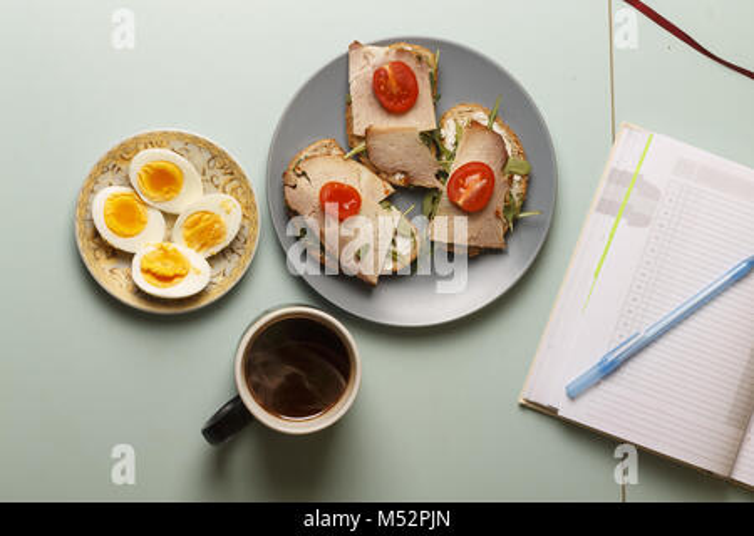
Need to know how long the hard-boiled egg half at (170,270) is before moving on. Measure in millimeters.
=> approx. 56 mm
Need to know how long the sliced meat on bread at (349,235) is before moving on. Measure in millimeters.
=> approx. 110 mm
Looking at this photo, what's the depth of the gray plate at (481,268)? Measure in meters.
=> approx. 0.773 m
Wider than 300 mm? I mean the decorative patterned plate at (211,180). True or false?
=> false
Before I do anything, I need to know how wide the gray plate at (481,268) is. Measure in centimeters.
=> approx. 21.3 cm
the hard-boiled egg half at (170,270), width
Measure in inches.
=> approx. 1.5 in
